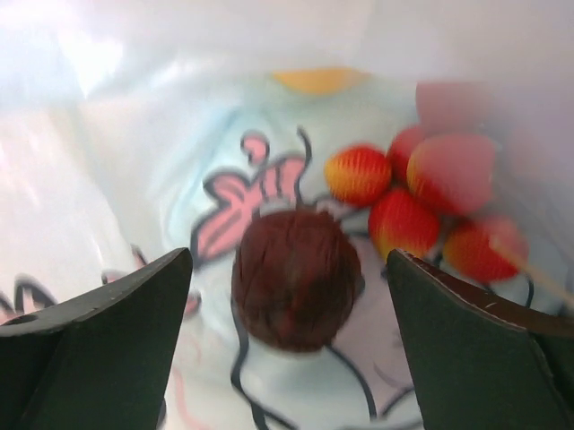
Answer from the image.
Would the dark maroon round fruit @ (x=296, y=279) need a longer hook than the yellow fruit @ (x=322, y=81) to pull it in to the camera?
No
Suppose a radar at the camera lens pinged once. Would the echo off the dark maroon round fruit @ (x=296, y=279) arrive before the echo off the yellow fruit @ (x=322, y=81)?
Yes
